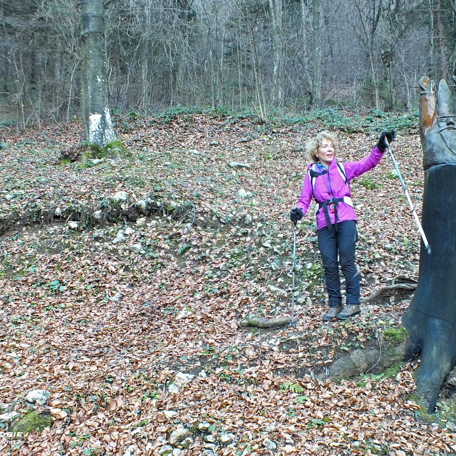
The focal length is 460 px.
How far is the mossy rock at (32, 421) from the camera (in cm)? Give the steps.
Edges: (12, 427), (51, 422)
Real size ≈ 31.4 cm
Size in the image = √((51 − 12)² + (427 − 422)²) = 39 px
Depth = focal length × real size / size in the image = 460 × 31.4 / 39 = 370.4 cm
